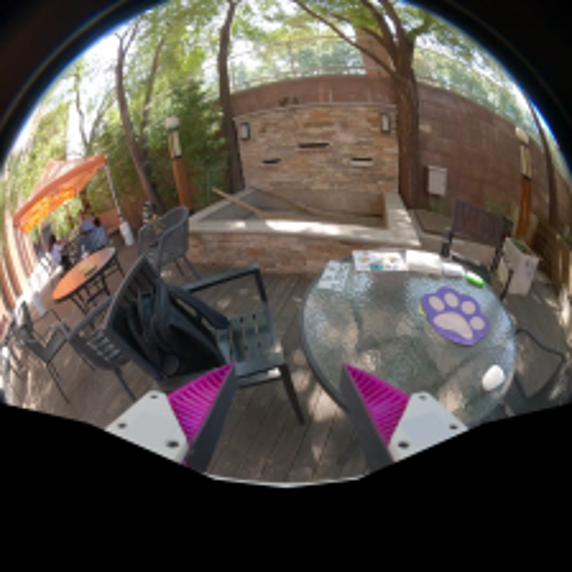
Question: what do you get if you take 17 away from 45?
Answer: it's 28

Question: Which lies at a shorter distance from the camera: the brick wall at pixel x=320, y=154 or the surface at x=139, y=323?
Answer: Looking at the brick wall at pixel x=320, y=154 and the surface at x=139, y=323, the camera sits closer to the surface at x=139, y=323.

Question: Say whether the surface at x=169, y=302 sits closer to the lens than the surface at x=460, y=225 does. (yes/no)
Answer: yes

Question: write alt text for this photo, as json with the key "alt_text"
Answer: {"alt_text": "fisheye view of an outdoor patio with a glass table, dark chairs, a stone wall feature and trees, with two pink-lined gripper fingers in front"}

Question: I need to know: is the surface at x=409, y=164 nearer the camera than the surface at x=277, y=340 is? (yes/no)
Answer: no

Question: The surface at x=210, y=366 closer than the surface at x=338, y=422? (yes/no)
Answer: yes

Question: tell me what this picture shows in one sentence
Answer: a gripper with pink-lined fingers faces a wooden patio deck with a glass table holding a purple paw-shaped item, a dark bag on a chair, and a stone wall and trees behind.

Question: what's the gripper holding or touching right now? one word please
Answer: nothing

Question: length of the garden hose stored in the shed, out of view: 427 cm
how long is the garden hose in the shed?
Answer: the garden hose is 427 cm long.

